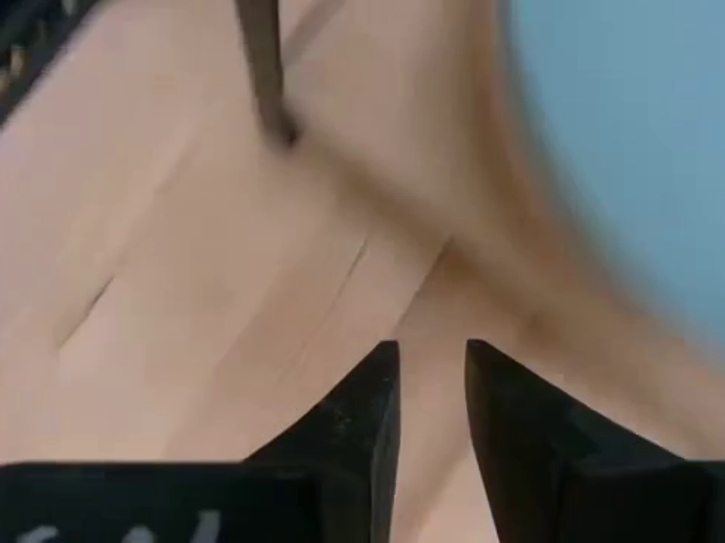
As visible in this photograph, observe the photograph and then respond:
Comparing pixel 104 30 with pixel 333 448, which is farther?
pixel 104 30

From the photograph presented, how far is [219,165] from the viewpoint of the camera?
0.566ft

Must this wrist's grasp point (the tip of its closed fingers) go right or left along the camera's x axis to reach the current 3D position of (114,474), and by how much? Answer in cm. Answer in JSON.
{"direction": "left", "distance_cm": 3.5}

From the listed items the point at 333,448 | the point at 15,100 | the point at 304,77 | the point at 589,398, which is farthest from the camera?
the point at 589,398

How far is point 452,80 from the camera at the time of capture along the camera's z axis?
14.2 centimetres

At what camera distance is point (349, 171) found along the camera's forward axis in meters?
0.180

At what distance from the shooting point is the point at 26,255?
0.161 metres

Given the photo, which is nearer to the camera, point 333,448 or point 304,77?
point 333,448

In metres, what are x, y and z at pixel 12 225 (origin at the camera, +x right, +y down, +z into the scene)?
(-0.111, -0.015, 0.161)

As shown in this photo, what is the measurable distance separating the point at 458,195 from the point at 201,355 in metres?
0.101

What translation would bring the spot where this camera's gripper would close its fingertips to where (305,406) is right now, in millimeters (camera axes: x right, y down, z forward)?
(-37, 29, 66)

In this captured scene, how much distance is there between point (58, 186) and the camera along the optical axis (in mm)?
164

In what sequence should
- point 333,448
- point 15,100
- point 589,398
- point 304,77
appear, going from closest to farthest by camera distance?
1. point 333,448
2. point 304,77
3. point 15,100
4. point 589,398

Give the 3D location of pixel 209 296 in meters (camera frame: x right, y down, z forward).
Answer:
(-0.052, 0.009, 0.170)

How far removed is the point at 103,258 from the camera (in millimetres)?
165

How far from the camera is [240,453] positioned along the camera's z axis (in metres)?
0.170

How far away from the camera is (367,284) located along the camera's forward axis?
0.179m

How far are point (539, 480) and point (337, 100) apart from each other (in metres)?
0.112

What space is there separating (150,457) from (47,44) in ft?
0.457

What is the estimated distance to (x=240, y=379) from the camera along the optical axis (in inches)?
6.73

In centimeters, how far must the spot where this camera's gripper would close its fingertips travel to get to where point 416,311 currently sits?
7.3

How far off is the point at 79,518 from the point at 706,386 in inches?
7.15

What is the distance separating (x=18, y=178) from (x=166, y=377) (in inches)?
3.11

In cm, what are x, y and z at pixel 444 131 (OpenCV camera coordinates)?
(2.4, -4.1, 14.2)

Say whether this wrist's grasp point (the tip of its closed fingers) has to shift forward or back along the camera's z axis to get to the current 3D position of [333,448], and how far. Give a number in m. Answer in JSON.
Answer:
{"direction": "back", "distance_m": 0.047}

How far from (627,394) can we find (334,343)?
0.122 meters
